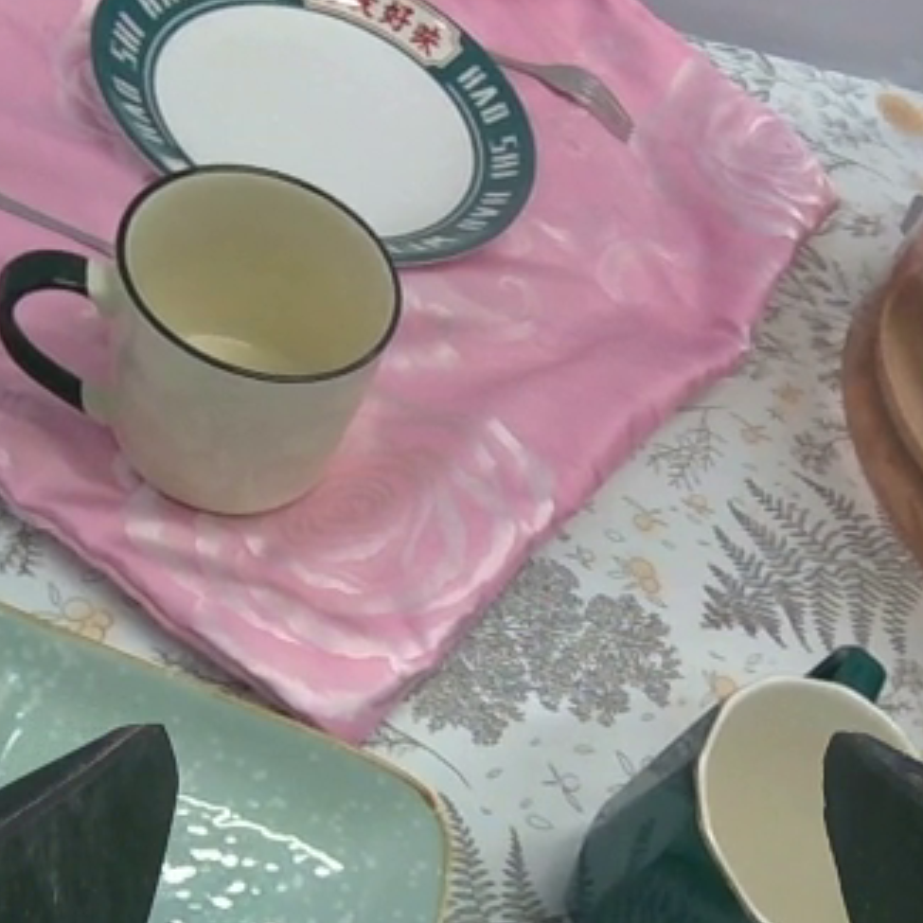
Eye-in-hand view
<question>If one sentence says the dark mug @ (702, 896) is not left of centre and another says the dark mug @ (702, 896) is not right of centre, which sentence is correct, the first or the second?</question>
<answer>the first</answer>
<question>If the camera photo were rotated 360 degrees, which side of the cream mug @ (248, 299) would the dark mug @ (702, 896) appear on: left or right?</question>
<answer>right</answer>
